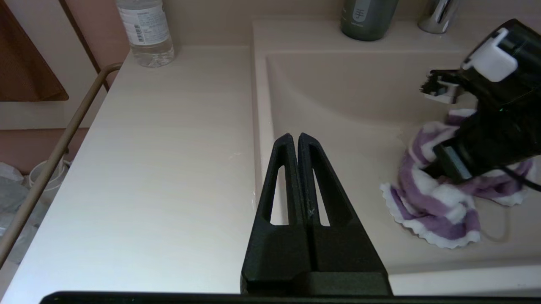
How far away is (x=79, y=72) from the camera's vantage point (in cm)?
54.5

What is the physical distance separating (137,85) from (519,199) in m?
0.59

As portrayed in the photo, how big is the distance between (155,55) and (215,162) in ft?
0.78

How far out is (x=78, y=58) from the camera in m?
0.52

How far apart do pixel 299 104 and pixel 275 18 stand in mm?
164

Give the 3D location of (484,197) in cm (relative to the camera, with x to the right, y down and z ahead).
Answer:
(30.7, 5.8, 38.5)

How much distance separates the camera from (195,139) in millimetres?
366

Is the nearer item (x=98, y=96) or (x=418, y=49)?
(x=418, y=49)

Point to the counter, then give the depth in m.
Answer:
[168,148], 0.355 m

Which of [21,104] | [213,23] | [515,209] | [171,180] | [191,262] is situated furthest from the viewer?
[21,104]

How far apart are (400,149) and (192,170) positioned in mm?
335

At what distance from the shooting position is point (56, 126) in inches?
25.55

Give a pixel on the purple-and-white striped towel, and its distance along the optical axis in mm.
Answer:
[435, 202], 344 mm

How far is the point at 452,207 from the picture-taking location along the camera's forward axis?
1.118 feet

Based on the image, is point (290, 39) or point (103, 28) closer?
point (290, 39)

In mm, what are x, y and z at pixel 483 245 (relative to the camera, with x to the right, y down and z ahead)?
(277, 114, 350)

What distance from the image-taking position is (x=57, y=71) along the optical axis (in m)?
0.54

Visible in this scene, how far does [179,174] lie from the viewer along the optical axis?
330mm

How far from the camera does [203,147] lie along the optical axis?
358mm
